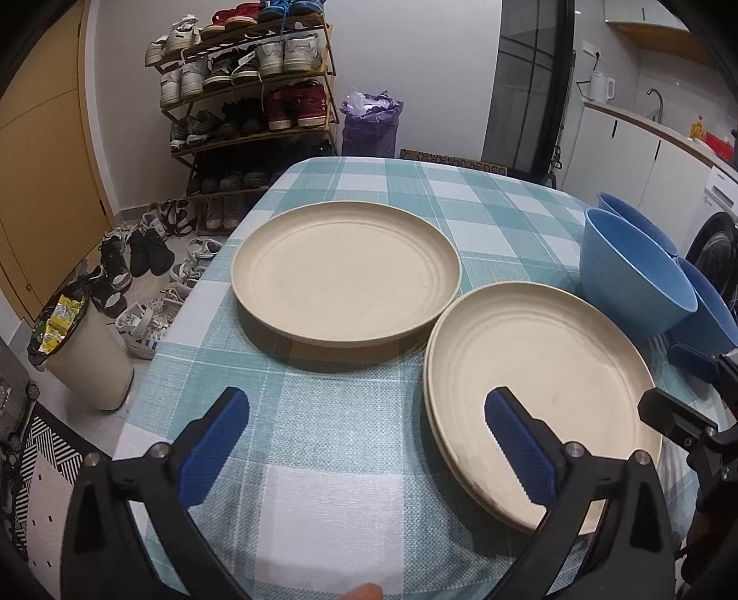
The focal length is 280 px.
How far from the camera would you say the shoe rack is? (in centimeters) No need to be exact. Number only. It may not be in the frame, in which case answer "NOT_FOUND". 79
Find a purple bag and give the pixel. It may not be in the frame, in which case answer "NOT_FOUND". (369,124)
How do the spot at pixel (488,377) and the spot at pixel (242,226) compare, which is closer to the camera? spot at pixel (488,377)
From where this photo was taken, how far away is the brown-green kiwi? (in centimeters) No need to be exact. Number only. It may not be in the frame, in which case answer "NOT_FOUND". NOT_FOUND
